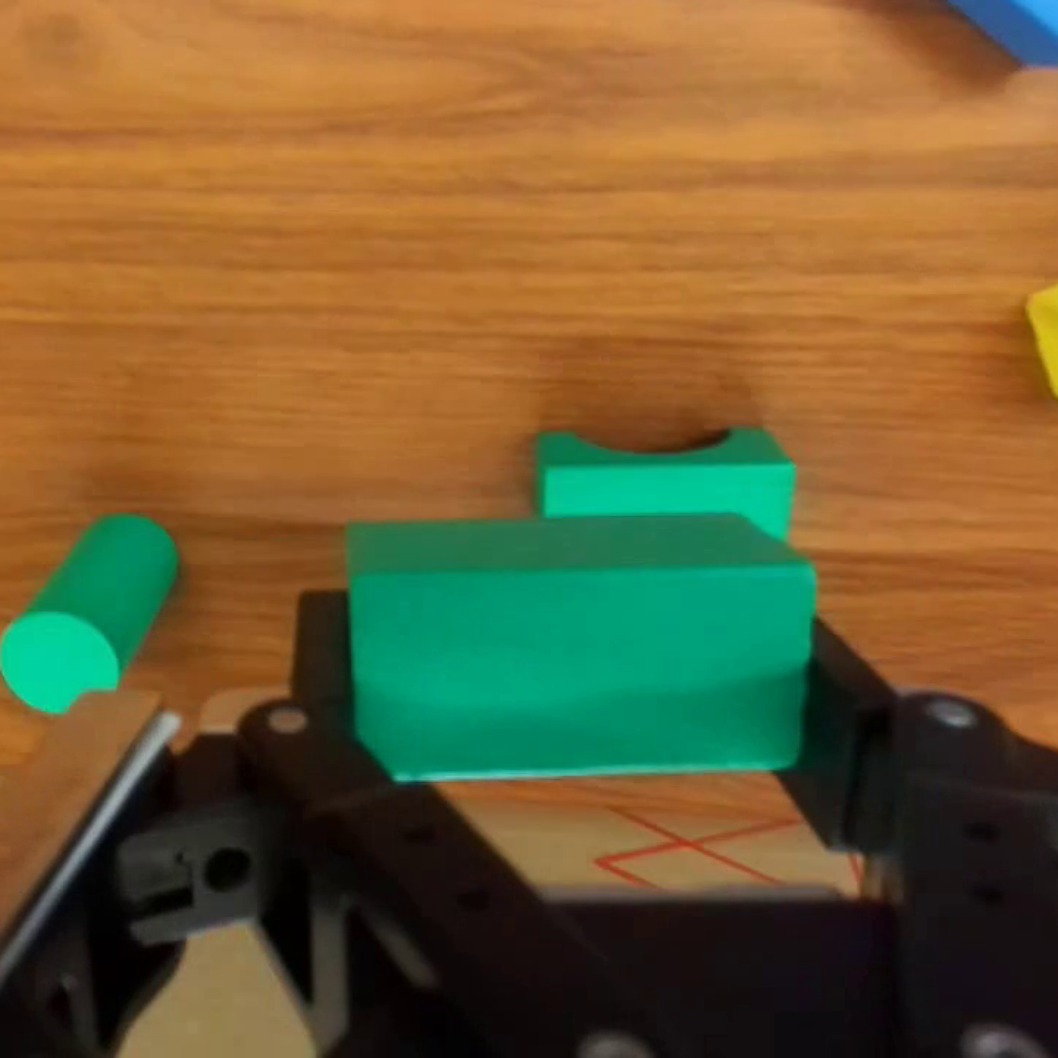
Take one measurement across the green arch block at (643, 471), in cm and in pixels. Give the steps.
Actual size ≈ 6.4 cm
Opposite edges: (535, 460), (795, 487)
Apparent size = √((795 − 535)² + (487 − 460)²) = 261 px
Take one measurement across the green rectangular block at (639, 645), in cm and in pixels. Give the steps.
Actual size ≈ 6.0 cm
Opposite edges: (352, 652), (810, 641)
Apparent size = √((810 − 352)² + (652 − 641)²) = 458 px
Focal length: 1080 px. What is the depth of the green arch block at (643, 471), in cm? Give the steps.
Distance from the camera = focal length × actual size / apparent size = 1080 × 6.4 / 261 = 26.5 cm
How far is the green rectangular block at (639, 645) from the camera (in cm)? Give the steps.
Distance from the camera = focal length × actual size / apparent size = 1080 × 6.0 / 458 = 14.1 cm
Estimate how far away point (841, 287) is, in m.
0.277
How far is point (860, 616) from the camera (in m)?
0.315
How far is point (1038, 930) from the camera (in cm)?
8.2
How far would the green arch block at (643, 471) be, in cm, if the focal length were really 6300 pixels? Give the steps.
Distance from the camera = focal length × actual size / apparent size = 6300 × 6.4 / 261 = 154.5 cm
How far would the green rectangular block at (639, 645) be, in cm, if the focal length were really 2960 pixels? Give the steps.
Distance from the camera = focal length × actual size / apparent size = 2960 × 6.0 / 458 = 38.8 cm
